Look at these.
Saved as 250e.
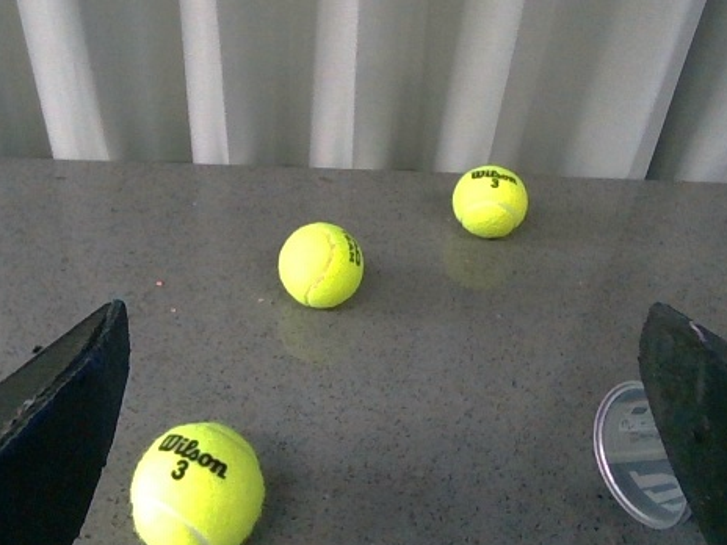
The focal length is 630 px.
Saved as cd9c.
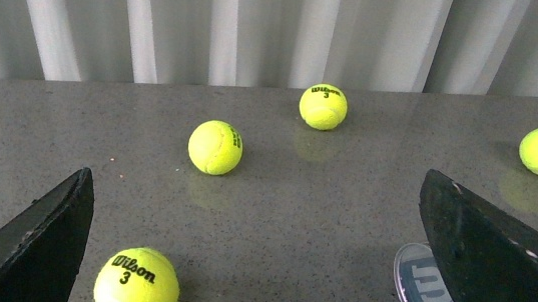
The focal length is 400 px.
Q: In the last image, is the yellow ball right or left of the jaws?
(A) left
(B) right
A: A
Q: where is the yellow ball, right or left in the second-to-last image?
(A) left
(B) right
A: A
